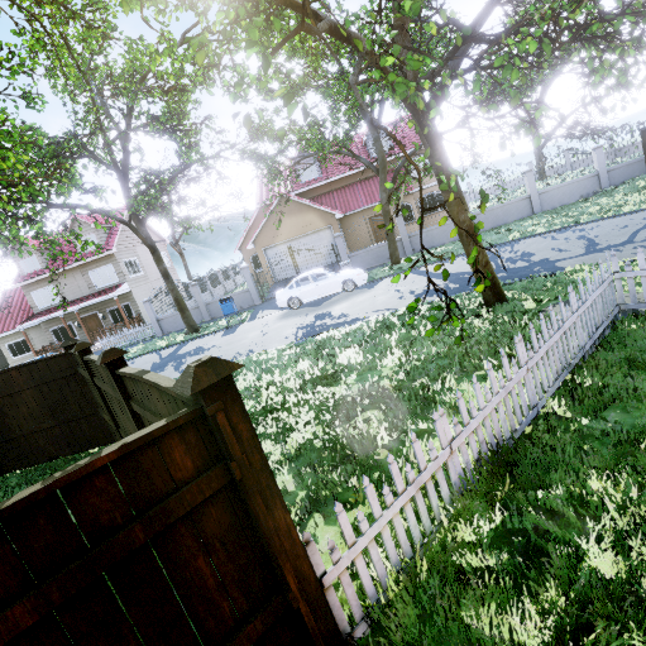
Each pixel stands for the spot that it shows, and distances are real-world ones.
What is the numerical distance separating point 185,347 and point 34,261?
18751 millimetres

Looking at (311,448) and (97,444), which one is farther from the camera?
(97,444)

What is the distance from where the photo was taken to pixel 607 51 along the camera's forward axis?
6169mm

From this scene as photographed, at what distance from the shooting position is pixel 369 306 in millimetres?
14946

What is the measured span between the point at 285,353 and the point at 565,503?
29.2 feet

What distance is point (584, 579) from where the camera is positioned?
2.88m

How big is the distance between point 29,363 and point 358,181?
27.8 meters

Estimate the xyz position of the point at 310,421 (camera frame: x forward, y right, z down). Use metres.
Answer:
(7.27, -0.22, 1.75)

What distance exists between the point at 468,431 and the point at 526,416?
1266 millimetres

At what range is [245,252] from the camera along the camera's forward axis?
34.6 meters

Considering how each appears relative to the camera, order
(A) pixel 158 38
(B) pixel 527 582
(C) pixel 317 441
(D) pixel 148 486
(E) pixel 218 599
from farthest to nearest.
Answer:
(A) pixel 158 38, (C) pixel 317 441, (B) pixel 527 582, (E) pixel 218 599, (D) pixel 148 486

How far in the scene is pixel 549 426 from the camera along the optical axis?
4.63 m

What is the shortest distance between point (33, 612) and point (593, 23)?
866 cm

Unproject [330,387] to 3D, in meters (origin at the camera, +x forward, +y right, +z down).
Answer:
(8.08, 0.16, 1.27)

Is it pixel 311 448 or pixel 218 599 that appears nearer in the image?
pixel 218 599

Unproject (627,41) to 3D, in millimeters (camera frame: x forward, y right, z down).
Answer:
(5431, 4220, -3909)

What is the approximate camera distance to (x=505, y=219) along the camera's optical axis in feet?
74.1

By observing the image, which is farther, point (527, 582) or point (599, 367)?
point (599, 367)

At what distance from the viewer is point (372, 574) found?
364 cm

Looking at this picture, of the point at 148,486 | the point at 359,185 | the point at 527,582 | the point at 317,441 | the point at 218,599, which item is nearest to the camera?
the point at 148,486

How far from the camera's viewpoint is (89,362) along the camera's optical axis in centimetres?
681

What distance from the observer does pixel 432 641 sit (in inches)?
119

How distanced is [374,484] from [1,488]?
9.21 m
